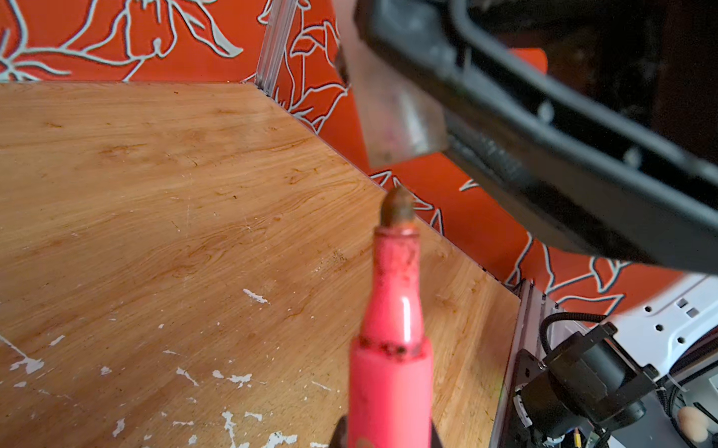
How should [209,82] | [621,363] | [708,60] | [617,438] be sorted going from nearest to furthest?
[708,60] < [621,363] < [617,438] < [209,82]

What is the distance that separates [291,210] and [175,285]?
0.653 feet

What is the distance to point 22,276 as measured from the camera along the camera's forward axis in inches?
11.64

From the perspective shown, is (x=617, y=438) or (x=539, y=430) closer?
(x=539, y=430)

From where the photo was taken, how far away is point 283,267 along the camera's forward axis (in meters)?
0.424

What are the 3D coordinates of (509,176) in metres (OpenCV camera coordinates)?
(0.032, -0.009, 0.071)

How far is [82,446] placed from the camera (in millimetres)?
232

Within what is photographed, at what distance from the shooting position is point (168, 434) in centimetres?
25.4

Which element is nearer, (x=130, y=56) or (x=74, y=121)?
(x=74, y=121)

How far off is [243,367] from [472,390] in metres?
0.270

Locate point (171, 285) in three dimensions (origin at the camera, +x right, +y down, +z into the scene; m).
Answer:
(-0.185, 0.057, 0.345)

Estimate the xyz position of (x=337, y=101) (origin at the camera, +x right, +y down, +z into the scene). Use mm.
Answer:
(-45, -255, 775)

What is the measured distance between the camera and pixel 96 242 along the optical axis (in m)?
0.346

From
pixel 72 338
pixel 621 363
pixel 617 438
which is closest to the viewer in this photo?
pixel 72 338

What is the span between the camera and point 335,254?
1.581 feet

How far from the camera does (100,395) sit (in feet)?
0.841

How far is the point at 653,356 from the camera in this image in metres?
0.303

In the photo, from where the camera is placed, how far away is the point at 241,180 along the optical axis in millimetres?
514

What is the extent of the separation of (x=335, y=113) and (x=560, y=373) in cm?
64.4

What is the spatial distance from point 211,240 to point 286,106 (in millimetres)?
525

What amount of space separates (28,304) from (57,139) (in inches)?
8.90

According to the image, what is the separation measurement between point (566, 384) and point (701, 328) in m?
0.128
